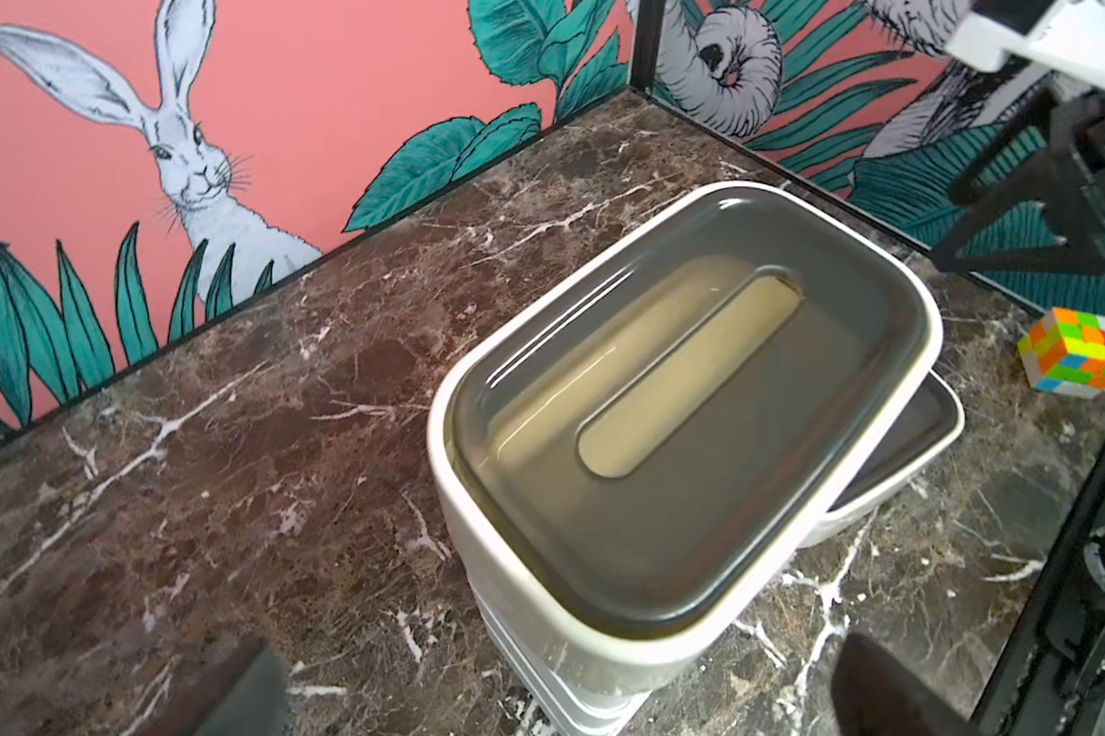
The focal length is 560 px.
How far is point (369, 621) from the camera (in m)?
0.436
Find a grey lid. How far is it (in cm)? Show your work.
Position in the image: (703, 376)
Opposite edges: (571, 288), (803, 504)
Apparent span = sqrt((803 - 571)^2 + (504 - 288)^2) = 317 px
Physical span ≈ 10.8 cm
Distance = focal length * physical span / apparent span = 560 * 10.8 / 317 = 19.1 cm
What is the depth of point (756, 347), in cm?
21.3
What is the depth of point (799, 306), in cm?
22.3
